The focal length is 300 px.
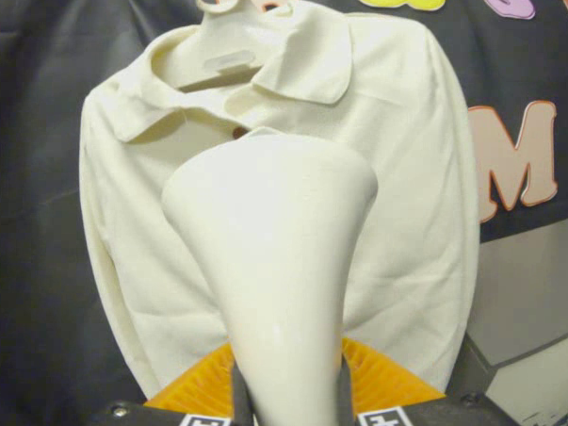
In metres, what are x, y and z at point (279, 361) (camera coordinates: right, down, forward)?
(-0.002, 0.060, 0.095)

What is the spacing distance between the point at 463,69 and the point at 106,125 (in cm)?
71.0

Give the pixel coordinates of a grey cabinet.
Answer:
(560, 299)

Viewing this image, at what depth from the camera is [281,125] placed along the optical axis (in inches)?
9.11

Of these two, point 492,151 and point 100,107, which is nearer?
point 100,107

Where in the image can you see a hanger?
[226,30]

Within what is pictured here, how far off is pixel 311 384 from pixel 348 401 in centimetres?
2.0

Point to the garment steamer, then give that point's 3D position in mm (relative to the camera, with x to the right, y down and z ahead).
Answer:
[273,261], at (-4, 19, 104)

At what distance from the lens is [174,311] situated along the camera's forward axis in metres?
0.267

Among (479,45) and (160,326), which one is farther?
(479,45)

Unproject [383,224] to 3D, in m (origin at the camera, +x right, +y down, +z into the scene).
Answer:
(0.084, 0.012, 0.247)

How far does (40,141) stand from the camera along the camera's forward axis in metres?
0.353

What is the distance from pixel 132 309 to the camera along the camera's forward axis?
28.1 centimetres

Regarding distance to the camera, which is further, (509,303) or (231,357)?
(509,303)

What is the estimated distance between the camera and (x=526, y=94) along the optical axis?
0.515m

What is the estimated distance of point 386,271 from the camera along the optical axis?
25.2 cm

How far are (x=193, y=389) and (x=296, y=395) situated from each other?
3.6 centimetres

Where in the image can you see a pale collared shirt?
(410,233)

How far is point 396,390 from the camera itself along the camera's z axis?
81mm

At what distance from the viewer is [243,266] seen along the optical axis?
0.106m

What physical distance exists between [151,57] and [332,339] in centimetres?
29.6
